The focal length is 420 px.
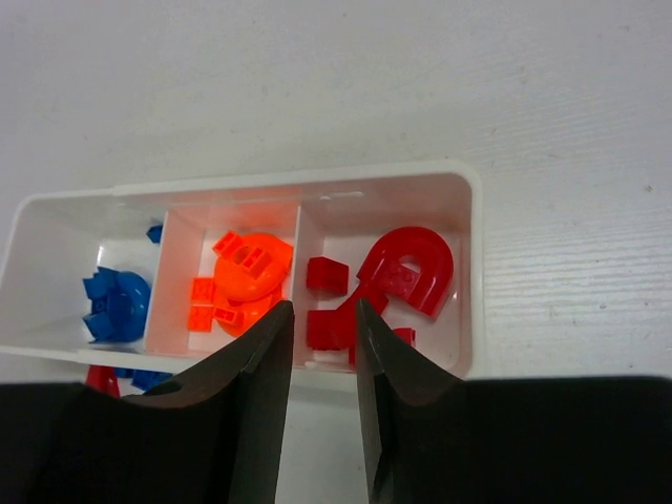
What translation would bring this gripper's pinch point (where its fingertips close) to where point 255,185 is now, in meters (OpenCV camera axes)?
(-0.036, -0.054, 0.056)

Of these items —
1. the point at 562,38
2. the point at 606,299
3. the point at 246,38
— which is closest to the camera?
the point at 606,299

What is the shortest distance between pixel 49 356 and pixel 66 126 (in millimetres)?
235

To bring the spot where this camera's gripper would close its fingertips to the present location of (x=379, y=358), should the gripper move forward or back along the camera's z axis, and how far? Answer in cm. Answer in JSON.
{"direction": "back", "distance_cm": 5.9}

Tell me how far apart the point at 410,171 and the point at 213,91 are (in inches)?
8.09

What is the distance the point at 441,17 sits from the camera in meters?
0.270

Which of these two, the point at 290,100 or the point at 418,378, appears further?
the point at 290,100

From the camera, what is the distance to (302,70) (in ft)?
0.967

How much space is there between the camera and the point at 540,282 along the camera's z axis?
8.32 inches

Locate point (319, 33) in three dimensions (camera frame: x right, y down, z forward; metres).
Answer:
(-0.013, -0.161, 0.299)

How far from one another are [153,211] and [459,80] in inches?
8.08

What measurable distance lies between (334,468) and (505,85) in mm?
238

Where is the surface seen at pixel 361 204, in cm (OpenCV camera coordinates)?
(1.2, -2.6, 21.2)

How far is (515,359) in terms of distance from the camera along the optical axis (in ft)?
0.677

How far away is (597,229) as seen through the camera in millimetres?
209

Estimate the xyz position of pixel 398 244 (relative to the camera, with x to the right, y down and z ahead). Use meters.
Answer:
(0.032, -0.006, 0.219)

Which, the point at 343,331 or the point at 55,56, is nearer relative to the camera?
the point at 343,331

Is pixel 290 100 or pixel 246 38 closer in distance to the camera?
pixel 290 100

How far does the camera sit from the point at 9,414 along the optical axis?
32 millimetres

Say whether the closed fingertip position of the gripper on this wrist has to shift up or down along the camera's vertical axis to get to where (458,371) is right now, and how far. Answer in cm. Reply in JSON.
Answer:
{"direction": "down", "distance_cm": 3.8}

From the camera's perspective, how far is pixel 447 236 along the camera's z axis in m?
0.223

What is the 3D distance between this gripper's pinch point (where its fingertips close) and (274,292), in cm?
9.8

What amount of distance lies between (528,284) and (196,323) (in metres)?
0.194

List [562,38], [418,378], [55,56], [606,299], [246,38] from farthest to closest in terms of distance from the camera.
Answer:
1. [55,56]
2. [246,38]
3. [562,38]
4. [606,299]
5. [418,378]

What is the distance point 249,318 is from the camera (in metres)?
0.240

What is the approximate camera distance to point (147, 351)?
0.745ft

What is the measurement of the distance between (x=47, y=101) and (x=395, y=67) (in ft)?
1.076
